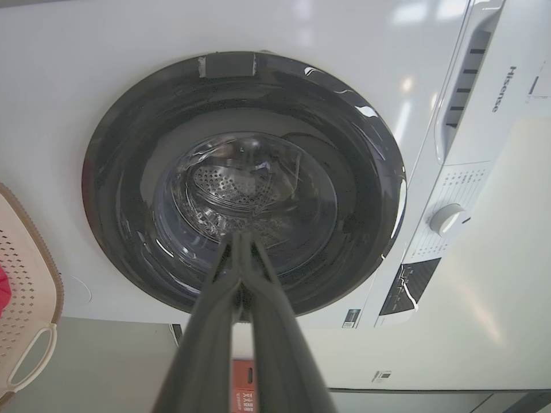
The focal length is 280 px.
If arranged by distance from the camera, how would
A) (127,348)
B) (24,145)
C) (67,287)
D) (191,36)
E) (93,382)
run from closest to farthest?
(191,36)
(24,145)
(67,287)
(93,382)
(127,348)

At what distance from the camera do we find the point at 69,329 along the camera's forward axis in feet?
2.070

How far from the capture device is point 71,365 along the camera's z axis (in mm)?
639

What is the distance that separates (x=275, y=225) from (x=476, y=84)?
34.5cm

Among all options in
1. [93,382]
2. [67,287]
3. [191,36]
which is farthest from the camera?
[93,382]

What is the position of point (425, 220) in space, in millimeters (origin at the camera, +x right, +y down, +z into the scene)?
(243, 23, 486)

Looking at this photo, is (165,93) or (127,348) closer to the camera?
(165,93)

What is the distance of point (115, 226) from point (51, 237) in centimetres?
14.8

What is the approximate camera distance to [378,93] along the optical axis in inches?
13.90

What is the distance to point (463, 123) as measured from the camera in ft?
1.274

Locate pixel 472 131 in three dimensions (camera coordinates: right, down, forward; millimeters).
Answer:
(263, -101, 397)

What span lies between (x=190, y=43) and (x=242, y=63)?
0.063m

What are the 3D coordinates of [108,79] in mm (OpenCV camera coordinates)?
(-204, -157, 317)

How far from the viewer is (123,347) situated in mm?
872

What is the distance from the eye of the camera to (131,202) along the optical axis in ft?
1.349

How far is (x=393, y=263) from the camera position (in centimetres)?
53.6

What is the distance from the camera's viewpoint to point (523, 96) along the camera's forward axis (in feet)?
1.233

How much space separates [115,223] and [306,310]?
0.375m

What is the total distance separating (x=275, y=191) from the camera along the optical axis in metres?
0.471

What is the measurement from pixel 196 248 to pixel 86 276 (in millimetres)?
229

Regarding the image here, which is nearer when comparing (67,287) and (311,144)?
(311,144)

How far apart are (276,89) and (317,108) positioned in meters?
0.056

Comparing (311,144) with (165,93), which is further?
(311,144)
